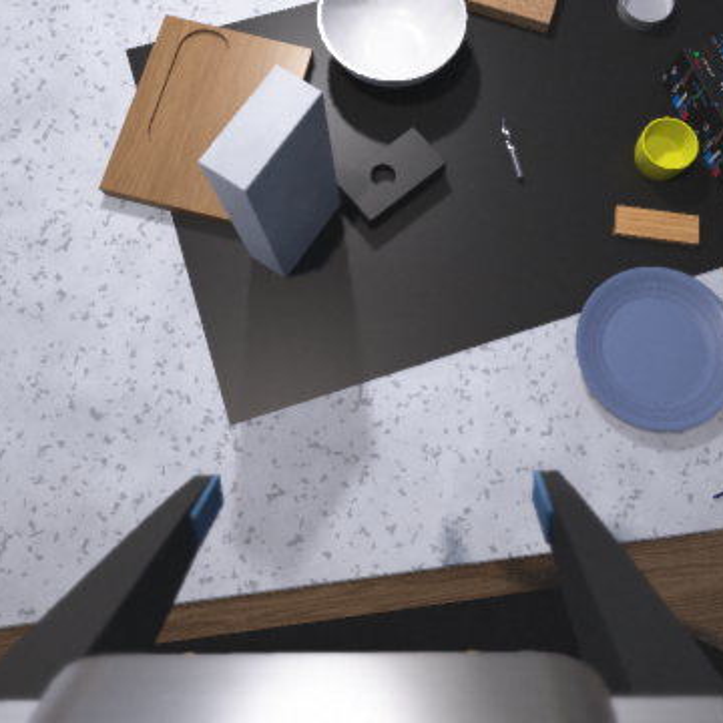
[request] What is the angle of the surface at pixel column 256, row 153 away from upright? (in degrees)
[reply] ~89°
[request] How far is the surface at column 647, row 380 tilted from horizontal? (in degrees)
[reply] ~0°
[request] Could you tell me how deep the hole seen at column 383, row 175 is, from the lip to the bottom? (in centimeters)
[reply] ~1.2 cm
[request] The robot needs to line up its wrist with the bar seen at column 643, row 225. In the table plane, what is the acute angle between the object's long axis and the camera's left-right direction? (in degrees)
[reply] ~8°
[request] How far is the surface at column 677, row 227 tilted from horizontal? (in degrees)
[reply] ~0°
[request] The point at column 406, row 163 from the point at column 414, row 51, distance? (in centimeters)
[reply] ~13.0 cm
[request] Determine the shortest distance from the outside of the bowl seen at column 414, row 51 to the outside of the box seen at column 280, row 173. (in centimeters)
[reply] ~9.5 cm
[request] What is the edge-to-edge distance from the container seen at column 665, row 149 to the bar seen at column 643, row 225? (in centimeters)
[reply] ~3.2 cm
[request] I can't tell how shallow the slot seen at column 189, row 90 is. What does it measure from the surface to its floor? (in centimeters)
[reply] ~0.4 cm
